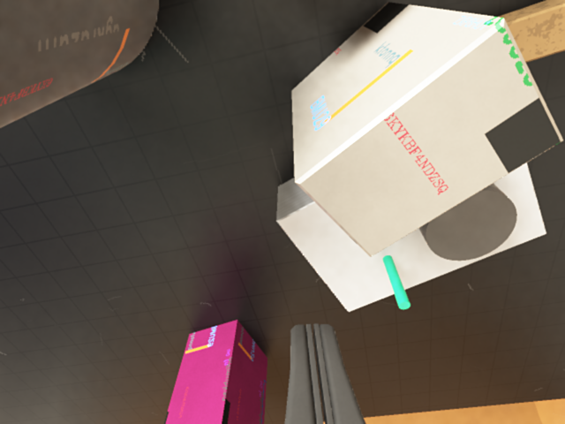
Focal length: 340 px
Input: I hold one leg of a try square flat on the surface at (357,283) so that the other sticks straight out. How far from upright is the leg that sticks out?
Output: 0 degrees
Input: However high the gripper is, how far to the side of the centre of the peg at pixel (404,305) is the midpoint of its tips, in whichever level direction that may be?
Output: 4.3 cm
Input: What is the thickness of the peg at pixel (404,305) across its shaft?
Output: 0.4 cm
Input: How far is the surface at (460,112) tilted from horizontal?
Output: 0 degrees
